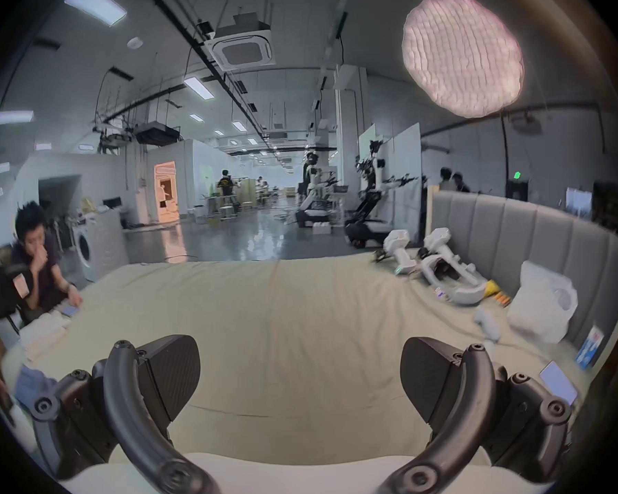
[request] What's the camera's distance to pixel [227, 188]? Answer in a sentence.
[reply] That's 5.99 m.
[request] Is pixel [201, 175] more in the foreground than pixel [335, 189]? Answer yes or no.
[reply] No.
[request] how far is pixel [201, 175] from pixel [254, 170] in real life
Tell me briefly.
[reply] Estimated: 1.98 m.
